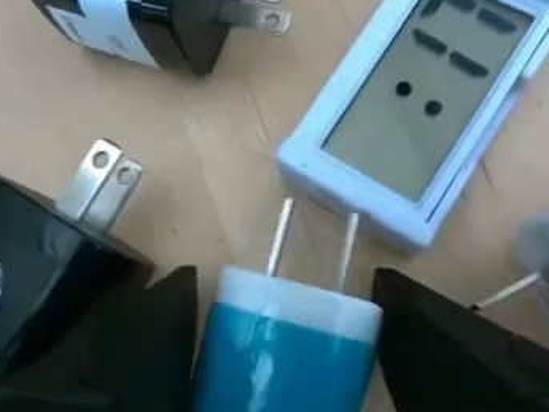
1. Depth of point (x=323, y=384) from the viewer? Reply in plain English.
Somewhere near 3.3 inches.
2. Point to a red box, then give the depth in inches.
I'd need a view that shows the red box, and this one doesn't.
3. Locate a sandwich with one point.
I can't spot any sandwich.
